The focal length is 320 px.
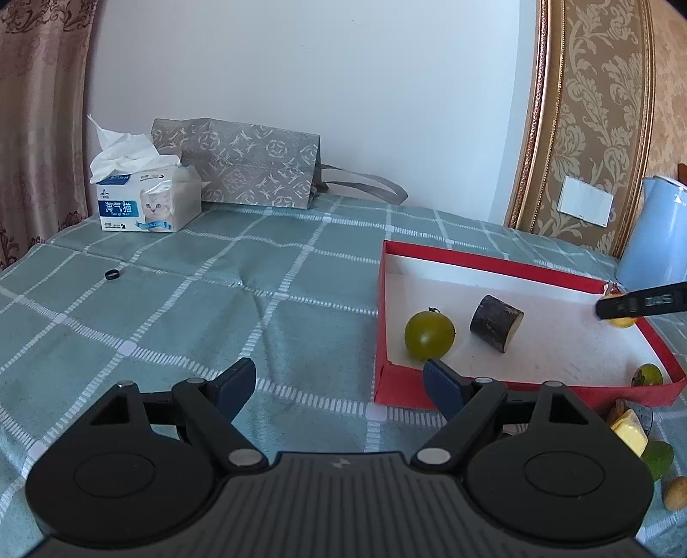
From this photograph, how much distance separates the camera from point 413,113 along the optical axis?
0.655m

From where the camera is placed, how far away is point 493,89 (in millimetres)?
597

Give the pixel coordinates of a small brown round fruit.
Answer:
(676, 494)

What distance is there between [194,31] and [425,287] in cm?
86.7

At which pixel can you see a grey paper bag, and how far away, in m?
(253, 165), 0.453 m

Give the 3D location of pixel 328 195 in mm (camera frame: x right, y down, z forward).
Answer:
(-22, -167, 582)

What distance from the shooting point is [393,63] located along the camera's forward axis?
60.4 cm

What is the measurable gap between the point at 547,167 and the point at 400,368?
2.204 ft

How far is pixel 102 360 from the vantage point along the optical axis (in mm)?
175

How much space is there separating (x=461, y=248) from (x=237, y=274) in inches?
11.93

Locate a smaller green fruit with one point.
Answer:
[648, 374]

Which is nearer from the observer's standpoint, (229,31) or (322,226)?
(322,226)

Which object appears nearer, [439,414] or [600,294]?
[439,414]

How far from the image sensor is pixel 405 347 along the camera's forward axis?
0.227 metres

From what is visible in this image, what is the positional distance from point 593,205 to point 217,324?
2.757 feet

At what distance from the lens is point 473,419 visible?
0.242ft

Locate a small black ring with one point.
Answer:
(112,274)

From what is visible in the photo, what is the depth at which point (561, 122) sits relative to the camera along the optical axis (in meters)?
0.527

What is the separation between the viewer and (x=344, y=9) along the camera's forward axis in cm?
54.7

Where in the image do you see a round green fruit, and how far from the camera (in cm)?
[429,335], 20.5 cm

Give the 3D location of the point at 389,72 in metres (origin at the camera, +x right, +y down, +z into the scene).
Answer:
(0.113, -0.490, 0.617)

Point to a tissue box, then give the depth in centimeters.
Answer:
[146, 201], 34.1 centimeters

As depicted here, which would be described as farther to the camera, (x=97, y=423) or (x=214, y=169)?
(x=214, y=169)
